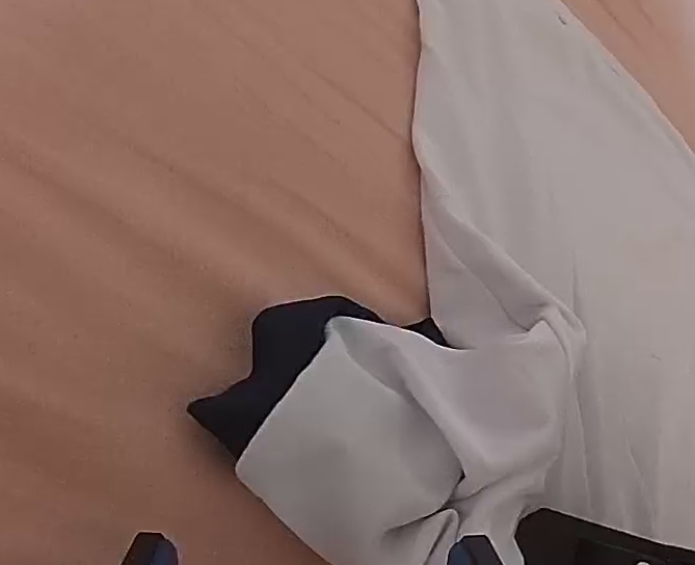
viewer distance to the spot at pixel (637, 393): 29.5 cm
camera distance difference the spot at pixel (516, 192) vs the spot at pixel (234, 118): 8.3 cm
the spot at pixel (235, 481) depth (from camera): 15.4 cm
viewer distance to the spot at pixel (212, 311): 16.6 cm
